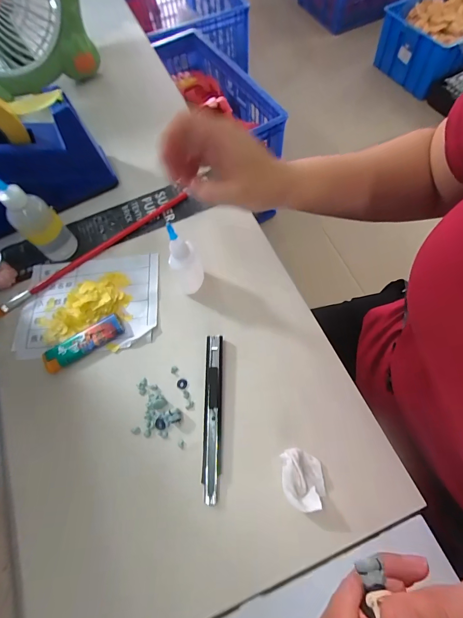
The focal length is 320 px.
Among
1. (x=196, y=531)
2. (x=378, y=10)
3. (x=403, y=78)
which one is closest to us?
(x=196, y=531)

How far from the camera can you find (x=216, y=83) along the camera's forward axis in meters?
1.19

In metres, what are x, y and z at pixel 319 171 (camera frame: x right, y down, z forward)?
(0.083, -0.129, 0.296)

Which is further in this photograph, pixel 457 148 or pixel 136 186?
pixel 136 186

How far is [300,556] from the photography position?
227mm

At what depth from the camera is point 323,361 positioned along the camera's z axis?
0.28 metres

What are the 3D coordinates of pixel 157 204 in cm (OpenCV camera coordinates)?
(-9.0, -12.5, 38.1)

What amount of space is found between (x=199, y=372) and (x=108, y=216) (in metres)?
0.22

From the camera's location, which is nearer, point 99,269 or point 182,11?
point 99,269

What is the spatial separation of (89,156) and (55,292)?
0.16m

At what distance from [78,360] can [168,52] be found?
54.31 inches

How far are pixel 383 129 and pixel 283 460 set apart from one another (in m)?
1.88

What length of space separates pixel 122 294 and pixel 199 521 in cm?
21.4

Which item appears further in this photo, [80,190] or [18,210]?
[80,190]

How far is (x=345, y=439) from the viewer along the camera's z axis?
25.7cm

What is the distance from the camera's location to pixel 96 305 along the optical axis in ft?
1.04

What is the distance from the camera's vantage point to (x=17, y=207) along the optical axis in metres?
0.30

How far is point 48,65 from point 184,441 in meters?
0.55

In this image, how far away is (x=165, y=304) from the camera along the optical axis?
0.32m

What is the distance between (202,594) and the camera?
22.2 cm

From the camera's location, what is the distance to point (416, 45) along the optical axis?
1.51 meters

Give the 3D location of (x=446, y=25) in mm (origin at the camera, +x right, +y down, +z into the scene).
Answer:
(1005, -1328, 1482)

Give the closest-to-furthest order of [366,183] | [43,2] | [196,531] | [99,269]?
1. [196,531]
2. [366,183]
3. [99,269]
4. [43,2]
